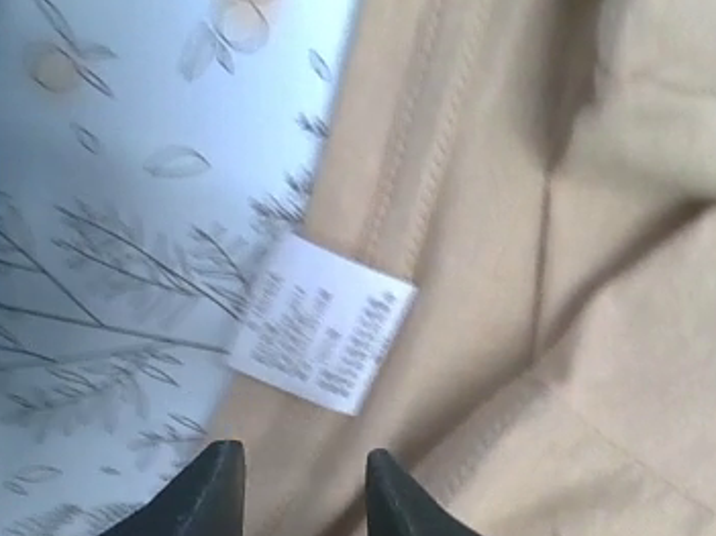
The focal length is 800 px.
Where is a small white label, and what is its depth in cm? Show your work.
Location: (325, 316)
Edges: (291, 392), (348, 258)
Apparent size = sqrt((348 - 291)^2 + (392 - 258)^2) = 146 px
True size: about 3.1 cm
Distance from the camera = focal length * true size / apparent size = 800 * 3.1 / 146 = 17.0 cm
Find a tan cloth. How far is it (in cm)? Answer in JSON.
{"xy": [655, 129], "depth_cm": 14.4}
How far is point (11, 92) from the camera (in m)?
0.154
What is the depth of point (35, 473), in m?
0.180
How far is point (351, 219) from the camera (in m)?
0.162
